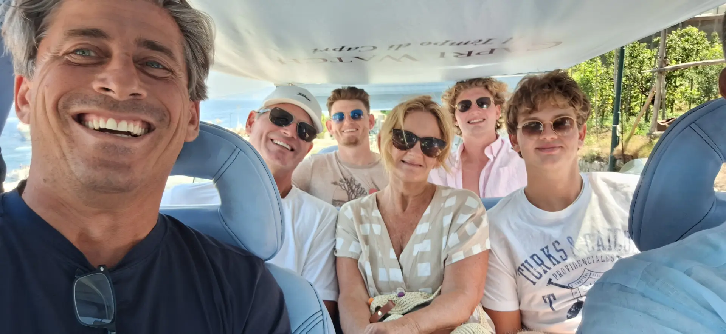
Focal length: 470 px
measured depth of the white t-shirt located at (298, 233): 124.2cm.
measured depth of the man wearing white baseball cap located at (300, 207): 129.2cm.
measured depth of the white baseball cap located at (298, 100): 140.9cm.
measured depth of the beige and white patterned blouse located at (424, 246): 112.7cm.
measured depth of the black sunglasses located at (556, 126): 113.1cm.
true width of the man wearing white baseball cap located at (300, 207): 48.1cm.
